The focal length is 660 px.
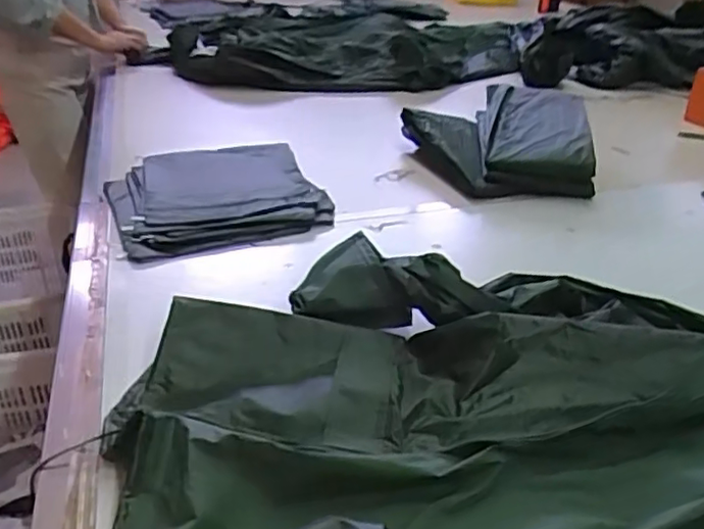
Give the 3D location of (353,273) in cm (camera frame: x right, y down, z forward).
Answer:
(0.2, 1.0, 72.7)

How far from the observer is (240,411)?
2.008 feet

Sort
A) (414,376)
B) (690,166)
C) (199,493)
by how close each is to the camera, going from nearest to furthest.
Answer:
(199,493) < (414,376) < (690,166)

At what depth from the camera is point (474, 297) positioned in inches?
28.49

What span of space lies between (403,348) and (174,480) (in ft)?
0.887

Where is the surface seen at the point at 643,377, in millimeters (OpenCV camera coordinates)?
(286, 111, 645)

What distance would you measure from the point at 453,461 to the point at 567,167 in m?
0.693

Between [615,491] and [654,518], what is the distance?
46 mm

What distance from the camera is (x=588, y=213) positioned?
3.618 ft

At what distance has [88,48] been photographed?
172.5cm

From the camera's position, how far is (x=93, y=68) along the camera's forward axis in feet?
5.931

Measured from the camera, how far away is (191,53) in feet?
5.813

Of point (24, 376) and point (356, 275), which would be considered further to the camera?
point (24, 376)

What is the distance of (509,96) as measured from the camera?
1.276 meters

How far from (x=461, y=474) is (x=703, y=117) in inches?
49.05

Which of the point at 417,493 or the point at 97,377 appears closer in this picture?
the point at 417,493

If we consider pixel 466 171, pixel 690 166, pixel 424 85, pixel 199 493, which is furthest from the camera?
pixel 424 85

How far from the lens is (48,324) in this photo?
1.538 metres

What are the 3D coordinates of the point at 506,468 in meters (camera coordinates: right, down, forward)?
(0.136, 0.179, 0.578)

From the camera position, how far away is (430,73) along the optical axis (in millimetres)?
1697

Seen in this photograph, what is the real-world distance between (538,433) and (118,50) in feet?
5.013

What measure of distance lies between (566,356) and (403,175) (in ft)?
1.921

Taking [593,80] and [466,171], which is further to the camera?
[593,80]
